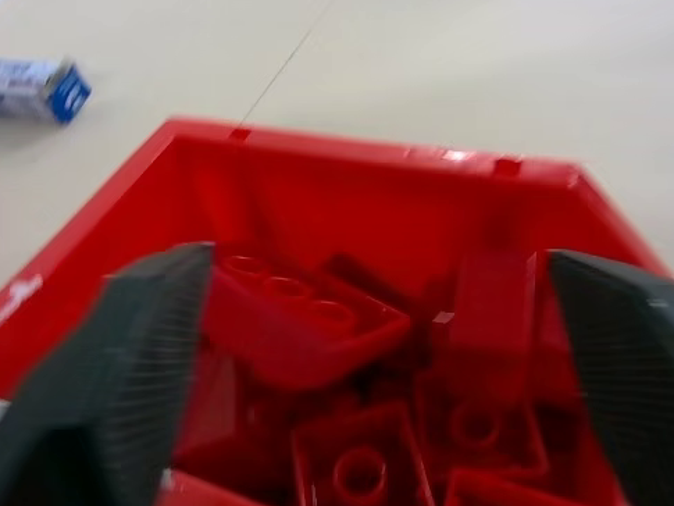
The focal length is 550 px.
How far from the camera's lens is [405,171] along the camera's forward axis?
0.559 feet

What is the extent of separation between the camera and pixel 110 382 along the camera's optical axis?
0.061 metres

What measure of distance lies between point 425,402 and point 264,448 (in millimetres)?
48

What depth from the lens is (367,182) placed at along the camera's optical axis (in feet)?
0.587

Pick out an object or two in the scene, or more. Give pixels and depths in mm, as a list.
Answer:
- red block [303, 314]: 161 mm

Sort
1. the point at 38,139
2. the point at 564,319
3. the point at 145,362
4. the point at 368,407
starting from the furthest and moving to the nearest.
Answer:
the point at 38,139 → the point at 368,407 → the point at 564,319 → the point at 145,362

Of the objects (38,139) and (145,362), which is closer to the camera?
(145,362)

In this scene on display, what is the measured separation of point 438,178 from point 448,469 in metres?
0.083

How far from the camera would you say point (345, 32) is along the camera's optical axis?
1.373 ft

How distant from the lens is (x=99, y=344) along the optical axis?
6.7 cm

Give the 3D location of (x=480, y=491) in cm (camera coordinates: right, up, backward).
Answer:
(3.5, -5.8, -13.4)

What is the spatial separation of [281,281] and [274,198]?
39 millimetres

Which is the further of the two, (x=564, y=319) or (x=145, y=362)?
(x=564, y=319)

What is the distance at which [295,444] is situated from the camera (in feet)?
0.499

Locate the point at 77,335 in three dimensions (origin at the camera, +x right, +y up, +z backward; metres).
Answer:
(-0.033, -0.010, -0.069)

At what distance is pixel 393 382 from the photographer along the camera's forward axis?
167 mm

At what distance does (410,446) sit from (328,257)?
7.9 centimetres

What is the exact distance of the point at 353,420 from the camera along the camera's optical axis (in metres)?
0.154
